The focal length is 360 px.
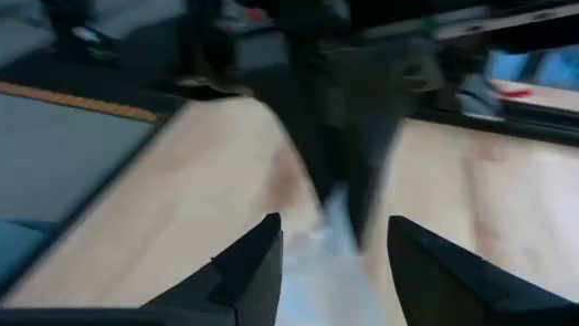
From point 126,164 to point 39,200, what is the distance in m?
1.25

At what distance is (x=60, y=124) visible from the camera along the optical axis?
71.44 inches

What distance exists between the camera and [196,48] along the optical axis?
0.15 metres

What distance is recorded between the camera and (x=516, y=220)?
372 millimetres

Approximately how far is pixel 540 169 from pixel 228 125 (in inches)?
16.40

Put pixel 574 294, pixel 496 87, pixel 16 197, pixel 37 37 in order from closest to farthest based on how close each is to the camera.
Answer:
pixel 574 294, pixel 496 87, pixel 16 197, pixel 37 37

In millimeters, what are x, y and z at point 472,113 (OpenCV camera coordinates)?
(265, -72, 501)

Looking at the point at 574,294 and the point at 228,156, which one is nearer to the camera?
the point at 574,294

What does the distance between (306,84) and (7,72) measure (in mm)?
2717

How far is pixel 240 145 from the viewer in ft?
1.53

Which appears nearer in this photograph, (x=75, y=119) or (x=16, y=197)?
(x=16, y=197)

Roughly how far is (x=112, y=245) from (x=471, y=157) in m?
0.43

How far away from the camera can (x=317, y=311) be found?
294 mm

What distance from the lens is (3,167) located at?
1560 millimetres

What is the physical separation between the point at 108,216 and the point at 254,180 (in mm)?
153

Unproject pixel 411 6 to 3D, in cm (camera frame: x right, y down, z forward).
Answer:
(4.1, -5.2, 11.7)

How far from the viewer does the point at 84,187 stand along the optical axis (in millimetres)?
1469

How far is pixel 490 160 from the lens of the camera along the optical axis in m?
0.45

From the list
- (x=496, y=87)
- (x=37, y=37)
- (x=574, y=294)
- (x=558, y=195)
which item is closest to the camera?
(x=574, y=294)

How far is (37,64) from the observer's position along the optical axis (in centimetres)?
231.8

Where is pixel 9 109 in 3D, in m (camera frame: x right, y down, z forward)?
(-1.421, -0.269, 1.908)

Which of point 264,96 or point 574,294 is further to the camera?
point 574,294

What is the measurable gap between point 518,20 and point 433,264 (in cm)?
9.2
